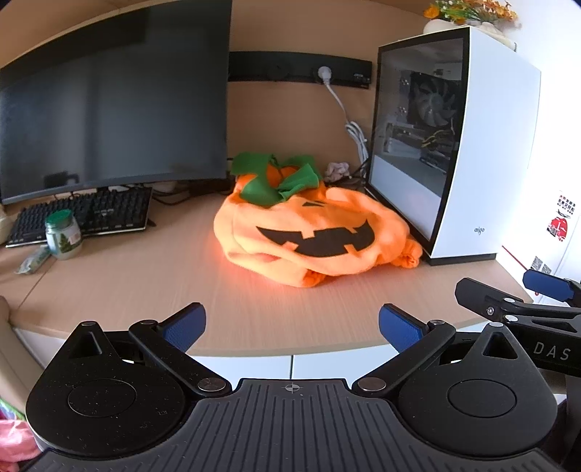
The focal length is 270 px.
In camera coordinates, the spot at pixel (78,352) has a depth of 6.2cm.
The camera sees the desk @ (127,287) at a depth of 29.0cm.
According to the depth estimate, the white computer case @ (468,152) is 31.6cm from the camera.
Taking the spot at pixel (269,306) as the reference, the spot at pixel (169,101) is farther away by 9.2cm.
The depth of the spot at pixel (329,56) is 55.9cm.
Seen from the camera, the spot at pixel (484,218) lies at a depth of 36.9cm.
